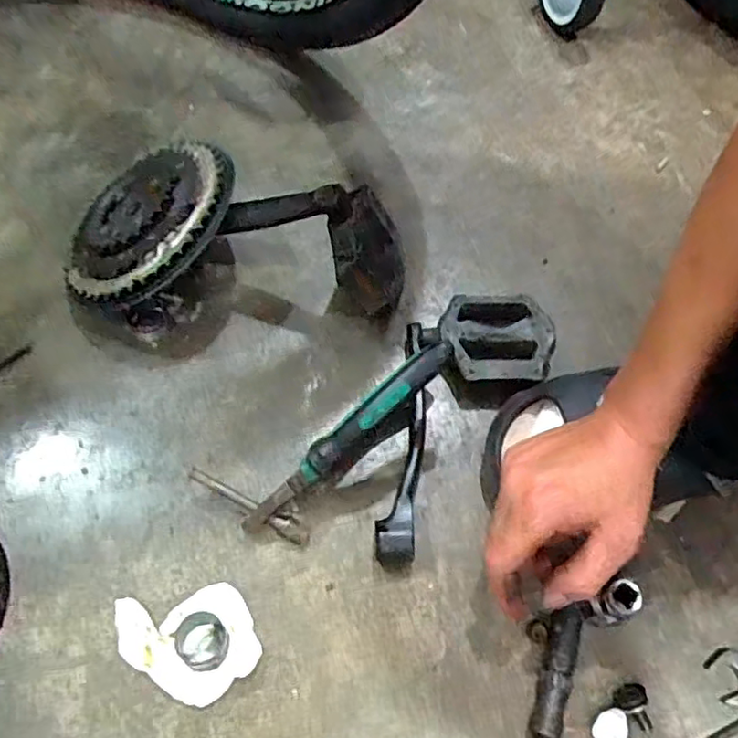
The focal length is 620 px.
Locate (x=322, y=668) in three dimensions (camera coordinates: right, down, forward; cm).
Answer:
(-3.1, 20.3, 42.1)

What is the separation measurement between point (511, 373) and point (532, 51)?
18.09 inches

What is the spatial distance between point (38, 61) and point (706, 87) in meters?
0.758

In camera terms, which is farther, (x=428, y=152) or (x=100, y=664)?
(x=428, y=152)

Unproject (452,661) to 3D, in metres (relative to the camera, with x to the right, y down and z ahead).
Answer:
(0.057, 0.201, 0.426)

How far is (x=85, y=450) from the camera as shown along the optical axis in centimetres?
48.4

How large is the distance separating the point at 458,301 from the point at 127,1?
552 millimetres

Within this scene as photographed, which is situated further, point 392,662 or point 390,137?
point 390,137

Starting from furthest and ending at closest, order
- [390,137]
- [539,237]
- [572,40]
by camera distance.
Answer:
[572,40] → [390,137] → [539,237]

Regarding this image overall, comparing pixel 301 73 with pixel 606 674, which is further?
pixel 301 73

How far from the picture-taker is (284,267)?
1.898ft

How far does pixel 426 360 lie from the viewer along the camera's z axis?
42.9 cm

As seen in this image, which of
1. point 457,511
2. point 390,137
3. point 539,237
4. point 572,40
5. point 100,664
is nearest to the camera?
point 100,664

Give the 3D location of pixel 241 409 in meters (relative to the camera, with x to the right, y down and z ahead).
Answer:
(-0.104, 0.033, 0.505)

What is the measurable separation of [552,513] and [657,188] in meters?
0.432

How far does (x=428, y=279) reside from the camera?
58.5 centimetres

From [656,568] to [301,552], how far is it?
263 mm

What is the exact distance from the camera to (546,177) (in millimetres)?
649

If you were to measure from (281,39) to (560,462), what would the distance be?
1.864 feet

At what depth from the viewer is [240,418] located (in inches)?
19.69

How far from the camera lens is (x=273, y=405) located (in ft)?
1.675

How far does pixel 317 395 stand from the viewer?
516 millimetres

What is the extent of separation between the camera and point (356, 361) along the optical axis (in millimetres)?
535
